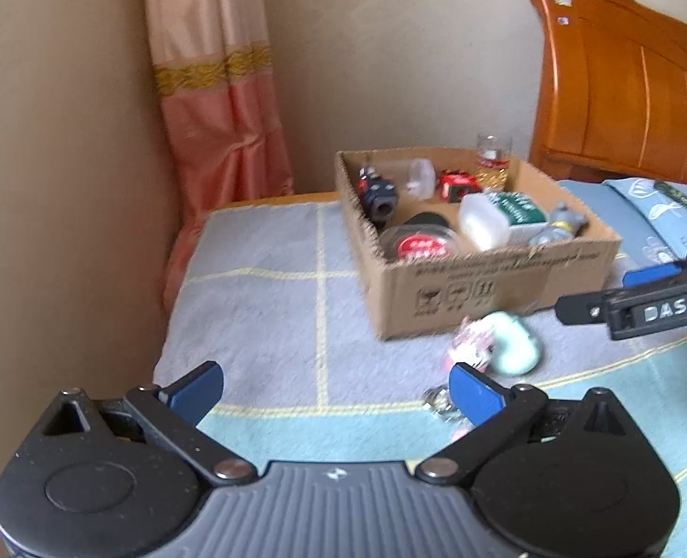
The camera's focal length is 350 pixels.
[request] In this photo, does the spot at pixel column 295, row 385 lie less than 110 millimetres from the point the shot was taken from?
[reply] Nope.
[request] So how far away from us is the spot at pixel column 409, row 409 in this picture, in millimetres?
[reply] The spot at pixel column 409, row 409 sits about 231 millimetres away.
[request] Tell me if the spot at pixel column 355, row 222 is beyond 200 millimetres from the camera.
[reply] Yep.
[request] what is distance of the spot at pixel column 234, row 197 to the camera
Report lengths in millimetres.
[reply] Roughly 677 millimetres from the viewpoint.
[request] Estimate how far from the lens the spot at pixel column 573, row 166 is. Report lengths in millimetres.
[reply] The camera is 756 millimetres from the spot at pixel column 573, row 166.
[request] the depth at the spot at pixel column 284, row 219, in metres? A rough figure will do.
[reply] About 0.42 metres from the camera.
